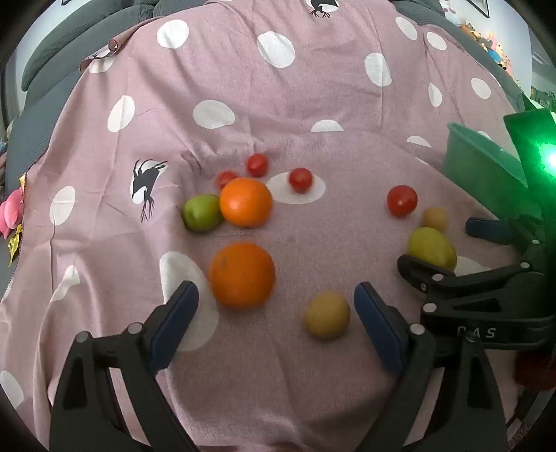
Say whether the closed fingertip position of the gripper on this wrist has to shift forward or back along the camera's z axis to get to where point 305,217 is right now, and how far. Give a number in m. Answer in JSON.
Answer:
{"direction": "forward", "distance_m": 0.065}

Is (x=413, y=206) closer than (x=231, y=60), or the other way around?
(x=413, y=206)

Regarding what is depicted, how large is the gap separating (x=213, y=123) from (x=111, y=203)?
0.186m

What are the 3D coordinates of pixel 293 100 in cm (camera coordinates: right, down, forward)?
(2.5, -21.1, 31.1)

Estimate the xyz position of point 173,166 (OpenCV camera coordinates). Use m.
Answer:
(-0.121, -0.070, 0.218)

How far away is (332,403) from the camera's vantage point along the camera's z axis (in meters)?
0.076

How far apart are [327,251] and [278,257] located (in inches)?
1.50

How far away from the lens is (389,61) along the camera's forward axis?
279 mm

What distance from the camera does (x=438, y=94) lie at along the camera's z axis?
13.15 inches

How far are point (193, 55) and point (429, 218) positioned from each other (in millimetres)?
402

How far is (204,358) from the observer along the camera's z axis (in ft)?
0.282

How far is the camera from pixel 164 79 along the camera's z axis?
0.251m

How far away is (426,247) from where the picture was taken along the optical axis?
12.2 centimetres

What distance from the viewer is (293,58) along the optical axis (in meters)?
0.269

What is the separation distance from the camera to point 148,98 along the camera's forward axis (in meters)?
0.239

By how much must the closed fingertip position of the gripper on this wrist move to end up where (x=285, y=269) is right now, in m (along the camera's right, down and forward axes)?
(0.005, -0.005, 0.020)

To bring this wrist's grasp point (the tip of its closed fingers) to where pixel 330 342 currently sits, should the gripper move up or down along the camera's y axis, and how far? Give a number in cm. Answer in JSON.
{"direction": "down", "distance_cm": 3.0}

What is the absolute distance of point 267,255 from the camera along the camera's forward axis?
13.1 centimetres

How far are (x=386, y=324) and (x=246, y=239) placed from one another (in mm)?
128

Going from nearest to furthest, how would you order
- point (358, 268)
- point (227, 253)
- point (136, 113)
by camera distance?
point (227, 253) → point (358, 268) → point (136, 113)

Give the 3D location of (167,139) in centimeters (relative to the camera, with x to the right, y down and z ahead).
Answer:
(-15.5, -12.2, 25.1)

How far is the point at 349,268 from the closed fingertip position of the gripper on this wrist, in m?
0.055

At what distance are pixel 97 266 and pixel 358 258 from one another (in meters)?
0.239

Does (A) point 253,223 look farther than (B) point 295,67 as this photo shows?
No

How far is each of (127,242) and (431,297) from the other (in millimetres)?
253

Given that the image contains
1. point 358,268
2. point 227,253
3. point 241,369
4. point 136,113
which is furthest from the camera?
point 136,113

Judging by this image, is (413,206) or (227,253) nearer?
(227,253)
